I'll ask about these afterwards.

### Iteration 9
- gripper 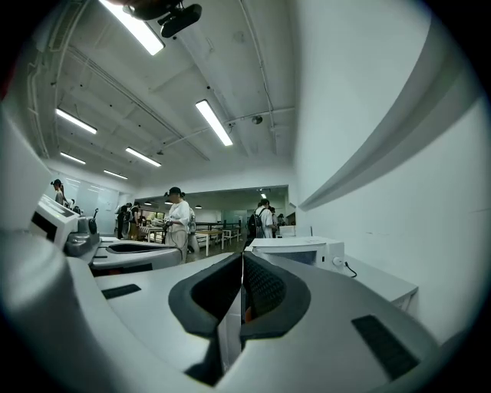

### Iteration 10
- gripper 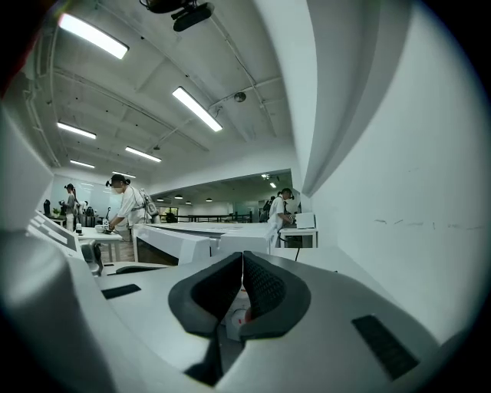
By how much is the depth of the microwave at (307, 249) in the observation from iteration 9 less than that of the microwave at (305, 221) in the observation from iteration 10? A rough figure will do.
132 centimeters

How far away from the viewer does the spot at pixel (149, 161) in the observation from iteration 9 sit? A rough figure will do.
roughly 289 centimeters

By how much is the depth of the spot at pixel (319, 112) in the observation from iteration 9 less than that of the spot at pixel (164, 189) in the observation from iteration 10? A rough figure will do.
393 centimeters

